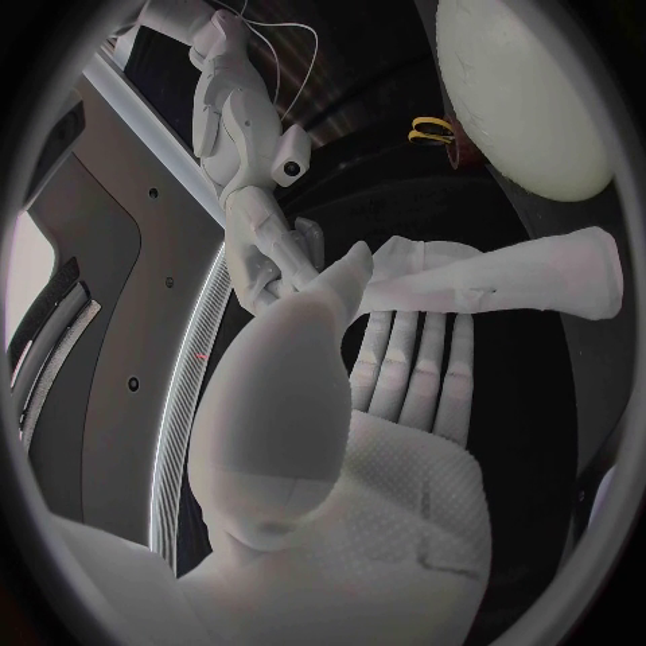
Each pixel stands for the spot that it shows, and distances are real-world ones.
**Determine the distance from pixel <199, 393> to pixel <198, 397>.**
roughly 24 millimeters

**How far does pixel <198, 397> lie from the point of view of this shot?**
roughly 989 millimeters

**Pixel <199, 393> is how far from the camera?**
roughly 1005 millimeters

